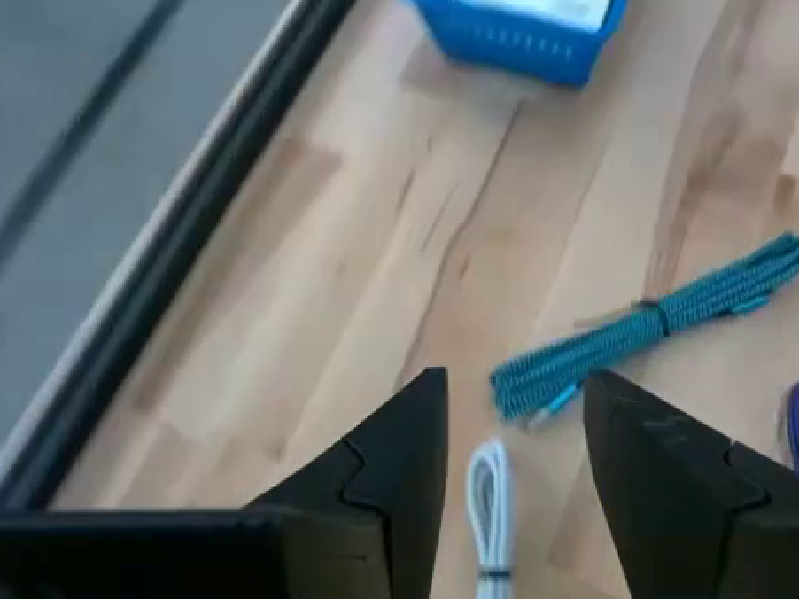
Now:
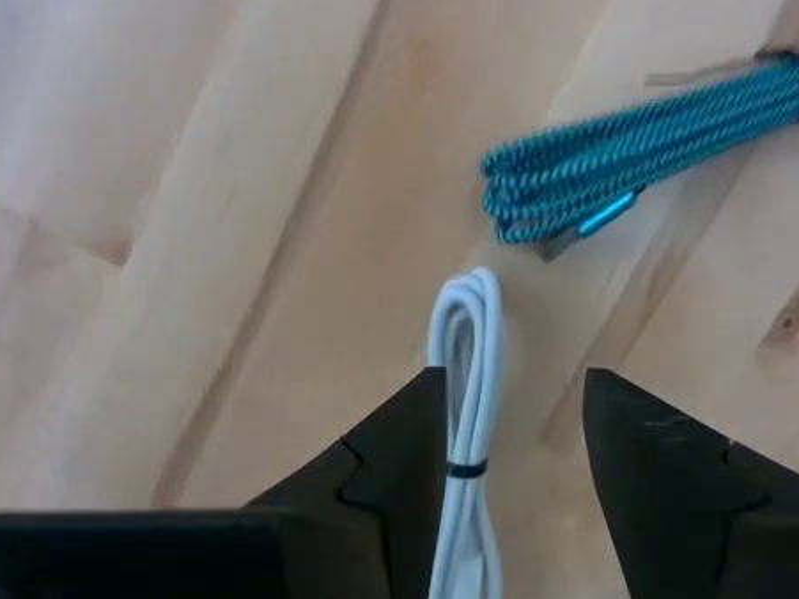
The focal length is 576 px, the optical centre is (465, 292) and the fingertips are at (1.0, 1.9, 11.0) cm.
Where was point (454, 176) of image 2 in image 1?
[475, 394]
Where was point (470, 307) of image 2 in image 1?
[489, 462]
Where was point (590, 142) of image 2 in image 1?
[551, 356]
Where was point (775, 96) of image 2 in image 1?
[648, 323]
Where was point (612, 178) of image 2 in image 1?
[565, 373]
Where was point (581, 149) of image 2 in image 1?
[546, 360]
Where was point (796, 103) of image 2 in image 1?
[659, 326]
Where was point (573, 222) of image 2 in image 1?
[545, 403]
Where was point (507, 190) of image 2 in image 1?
[507, 387]
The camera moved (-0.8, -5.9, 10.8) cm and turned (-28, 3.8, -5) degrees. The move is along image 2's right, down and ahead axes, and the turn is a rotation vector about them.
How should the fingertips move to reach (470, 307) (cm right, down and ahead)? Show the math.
In image 1: (489, 462)
Lens distortion: small
With the camera's turn undone = (489, 462) rotated by (28, -3.8, 5) degrees = (448, 174)
Disparity in y = 174 − 307 = -133 px
Pixels from centre = 174 − 292 = -118 px
Depth = (focal length × move down − pixels from centre × move ahead) ÷ disparity = (576 × (-5.9) − (-118) × 10.8) ÷ (-133) = (-3398.4 − (-1274.4)) ÷ (-133) = -2124 ÷ (-133) = 16.0 cm
Right of the camera = (x − centre x) × depth ÷ focal length = (470 − 465) × 16.0 ÷ 576 = 0.1 cm
Down from the camera = (y − centre y) × depth ÷ focal length = (307 − 292) × 16.0 ÷ 576 = 0.4 cm
Offset = (right, down, depth) − fingertips = (0.1, 0.4, 16.0) − (1.0, 1.9, 11.0) = (-0.9, -1.5, 5.0) cm
If I closed now, would that point be between the fingertips? no
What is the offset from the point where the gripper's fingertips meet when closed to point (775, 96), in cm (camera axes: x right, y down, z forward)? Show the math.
In image 1: (648, 323)
Lens distortion: small
With the camera's turn undone = (648, 323) rotated by (28, -3.8, 5) degrees = (630, 43)
Disparity in x = 630 − 775 = -145 px
Pixels from centre = 630 − 465 = 165 px
Depth = (focal length × move right − pixels from centre × move ahead) ÷ disparity = (576 × (-0.8) − 165 × 10.8) ÷ (-145) = (-460.8 − 1782) ÷ (-145) = -2242.8 ÷ (-145) = 15.5 cm
Right of the camera = (x − centre x) × depth ÷ focal length = (775 − 465) × 15.5 ÷ 576 = 8.3 cm
Down from the camera = (y − centre y) × depth ÷ focal length = (96 − 292) × 15.5 ÷ 576 = -5.3 cm
Offset = (right, down, depth) − fingertips = (8.3, -5.3, 15.5) − (1.0, 1.9, 11.0) = (7.3, -7.2, 4.5) cm
If I closed now, would that point be between the fingertips? no
